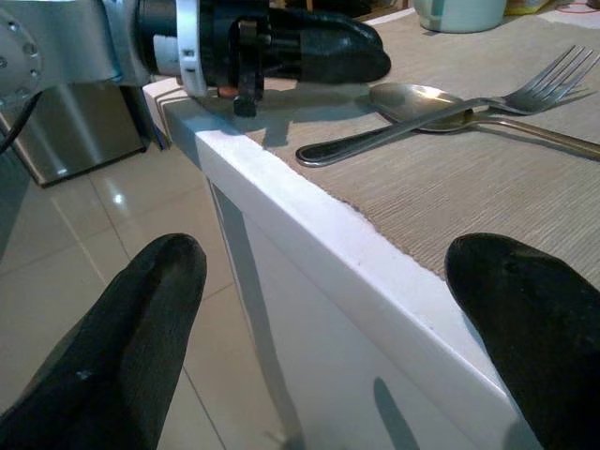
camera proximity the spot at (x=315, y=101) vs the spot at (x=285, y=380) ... spot at (x=315, y=101)
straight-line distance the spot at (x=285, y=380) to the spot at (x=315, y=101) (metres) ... 0.372
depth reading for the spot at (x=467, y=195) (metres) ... 0.163
